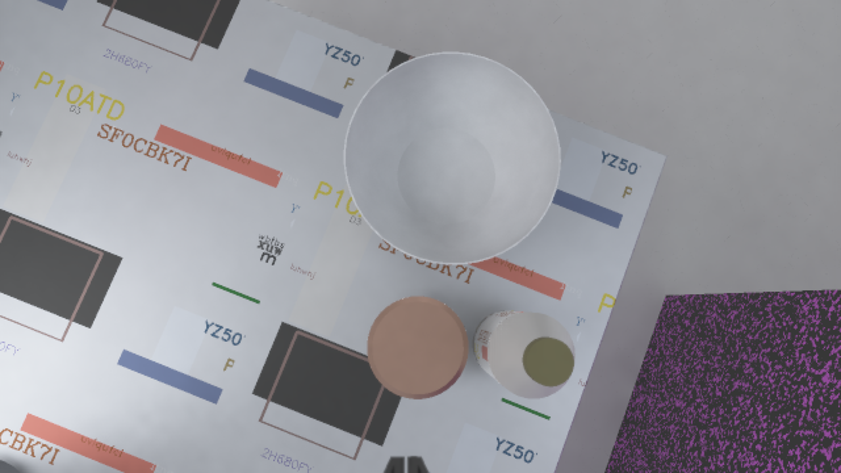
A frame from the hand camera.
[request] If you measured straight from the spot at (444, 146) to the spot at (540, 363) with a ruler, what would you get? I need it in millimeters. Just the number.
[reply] 251
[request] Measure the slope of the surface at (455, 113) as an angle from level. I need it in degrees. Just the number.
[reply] 46
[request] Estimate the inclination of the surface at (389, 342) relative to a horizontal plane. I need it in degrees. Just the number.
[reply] 0
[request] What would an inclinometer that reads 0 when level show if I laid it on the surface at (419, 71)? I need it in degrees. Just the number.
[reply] 75
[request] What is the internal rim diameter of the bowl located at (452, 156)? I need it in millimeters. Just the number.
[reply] 171
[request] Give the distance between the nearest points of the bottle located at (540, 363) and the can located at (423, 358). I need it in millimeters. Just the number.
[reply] 14
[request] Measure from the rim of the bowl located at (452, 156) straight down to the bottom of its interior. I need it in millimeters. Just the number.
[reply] 75
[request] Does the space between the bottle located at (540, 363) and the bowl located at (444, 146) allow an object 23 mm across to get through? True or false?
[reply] true
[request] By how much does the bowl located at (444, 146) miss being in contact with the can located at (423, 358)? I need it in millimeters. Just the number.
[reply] 27
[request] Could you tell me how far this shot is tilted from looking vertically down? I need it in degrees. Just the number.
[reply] 7
